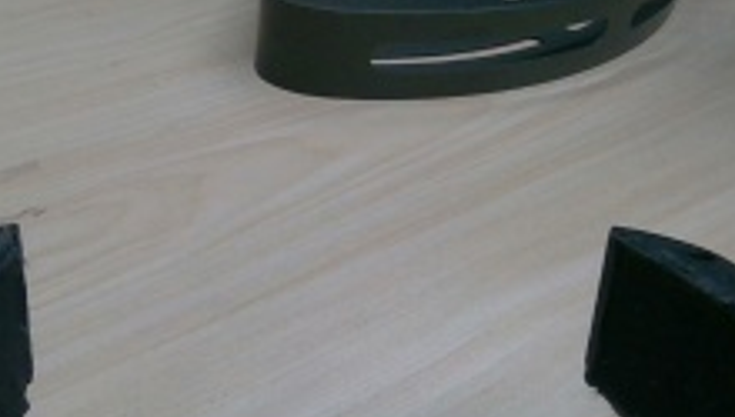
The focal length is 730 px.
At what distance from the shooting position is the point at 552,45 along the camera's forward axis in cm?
34.2

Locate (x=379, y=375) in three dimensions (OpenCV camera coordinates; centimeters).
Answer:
(0.3, 4.8, 21.1)

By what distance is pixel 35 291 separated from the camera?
216 mm

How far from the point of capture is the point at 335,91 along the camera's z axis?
315 millimetres

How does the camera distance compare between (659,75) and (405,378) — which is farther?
(659,75)

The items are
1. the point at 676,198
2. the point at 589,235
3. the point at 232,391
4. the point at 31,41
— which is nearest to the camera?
the point at 232,391

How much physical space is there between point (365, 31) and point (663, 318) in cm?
22.9

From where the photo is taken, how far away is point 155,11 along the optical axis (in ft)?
1.18

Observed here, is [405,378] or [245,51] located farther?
[245,51]

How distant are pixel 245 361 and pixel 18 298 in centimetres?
12.4

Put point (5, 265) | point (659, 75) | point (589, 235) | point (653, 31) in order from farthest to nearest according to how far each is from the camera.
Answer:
point (653, 31) → point (659, 75) → point (589, 235) → point (5, 265)

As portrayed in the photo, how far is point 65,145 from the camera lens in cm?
27.1

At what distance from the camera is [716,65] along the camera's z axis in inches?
14.72

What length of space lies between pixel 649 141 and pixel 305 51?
0.15 metres

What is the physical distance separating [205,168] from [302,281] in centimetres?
6.7

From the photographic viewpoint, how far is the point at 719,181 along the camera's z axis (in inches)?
11.92

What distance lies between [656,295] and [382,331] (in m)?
0.14

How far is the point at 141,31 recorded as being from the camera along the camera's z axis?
343 millimetres

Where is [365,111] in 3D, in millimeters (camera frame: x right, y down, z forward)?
(-2, -41, 311)

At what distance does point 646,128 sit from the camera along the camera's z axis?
1.068 ft

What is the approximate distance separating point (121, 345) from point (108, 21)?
8.01 inches

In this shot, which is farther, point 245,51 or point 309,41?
point 245,51

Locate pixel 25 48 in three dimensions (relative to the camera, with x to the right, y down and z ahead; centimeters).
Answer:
(-16.1, -7.6, 32.2)
